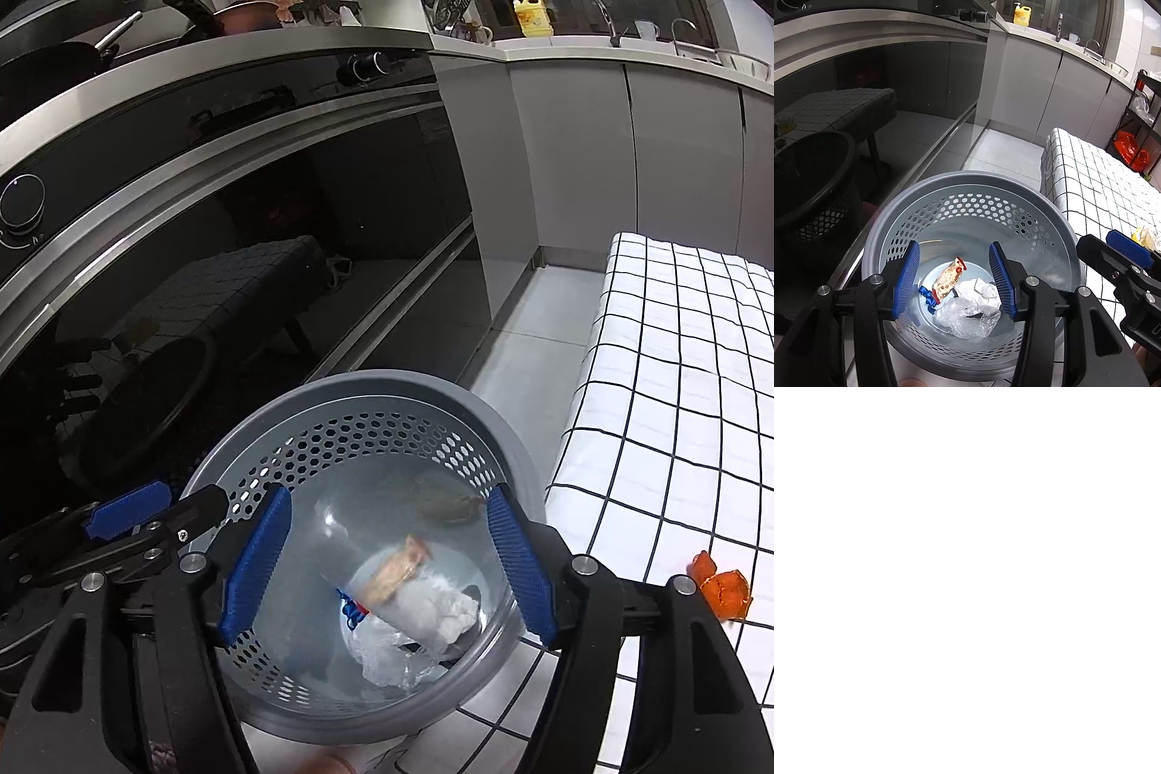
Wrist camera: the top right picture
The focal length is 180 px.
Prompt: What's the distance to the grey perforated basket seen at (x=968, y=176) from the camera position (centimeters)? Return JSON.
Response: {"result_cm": 26.8}

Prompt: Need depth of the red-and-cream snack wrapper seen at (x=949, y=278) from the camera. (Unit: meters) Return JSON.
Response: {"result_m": 0.367}

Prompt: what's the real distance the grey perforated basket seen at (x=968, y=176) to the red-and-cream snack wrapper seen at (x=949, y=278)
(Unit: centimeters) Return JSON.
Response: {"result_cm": 23.5}

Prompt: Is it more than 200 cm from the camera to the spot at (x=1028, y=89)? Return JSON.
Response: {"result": false}

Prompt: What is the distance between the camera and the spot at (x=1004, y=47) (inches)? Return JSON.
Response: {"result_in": 33.6}

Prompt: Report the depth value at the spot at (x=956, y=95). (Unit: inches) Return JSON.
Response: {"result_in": 17.8}

